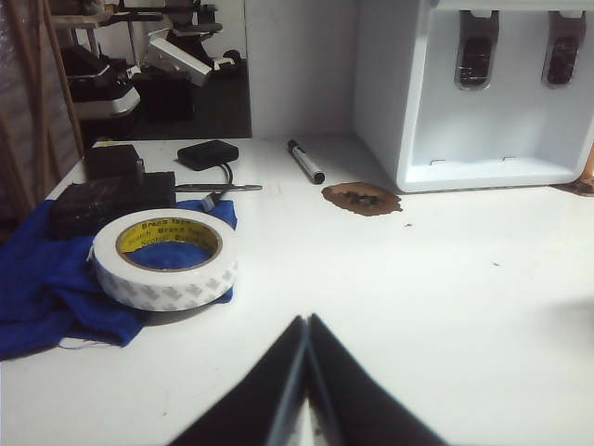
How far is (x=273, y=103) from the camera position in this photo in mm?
710

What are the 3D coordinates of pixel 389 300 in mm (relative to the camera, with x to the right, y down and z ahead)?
(72, 66, 361)

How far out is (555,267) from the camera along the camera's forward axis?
401mm

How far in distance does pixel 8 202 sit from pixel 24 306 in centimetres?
178.8

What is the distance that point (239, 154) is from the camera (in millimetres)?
632

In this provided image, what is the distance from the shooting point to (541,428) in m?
0.264

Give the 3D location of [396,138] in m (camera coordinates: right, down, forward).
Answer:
(0.113, -0.105, 0.518)

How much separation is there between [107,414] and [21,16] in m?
2.083

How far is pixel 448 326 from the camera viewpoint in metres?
0.336

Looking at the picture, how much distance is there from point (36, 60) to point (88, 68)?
31.18 inches

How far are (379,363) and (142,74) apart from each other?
12.468ft

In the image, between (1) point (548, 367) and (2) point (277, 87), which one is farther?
(2) point (277, 87)

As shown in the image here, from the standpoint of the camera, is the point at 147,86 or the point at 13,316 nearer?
the point at 13,316

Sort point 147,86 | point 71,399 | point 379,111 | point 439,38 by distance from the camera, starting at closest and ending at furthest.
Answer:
point 71,399 → point 439,38 → point 379,111 → point 147,86

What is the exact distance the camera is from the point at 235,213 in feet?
1.600

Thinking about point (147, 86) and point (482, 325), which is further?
point (147, 86)

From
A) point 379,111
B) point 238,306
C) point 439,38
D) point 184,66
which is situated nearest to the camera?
point 238,306

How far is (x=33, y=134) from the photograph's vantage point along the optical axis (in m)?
1.876

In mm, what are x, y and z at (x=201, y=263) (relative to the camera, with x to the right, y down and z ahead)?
(-84, 32, 343)

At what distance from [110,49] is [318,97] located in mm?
4071

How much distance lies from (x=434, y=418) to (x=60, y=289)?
290 mm

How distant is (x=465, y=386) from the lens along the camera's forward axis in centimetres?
29.1

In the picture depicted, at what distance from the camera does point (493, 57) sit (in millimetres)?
448
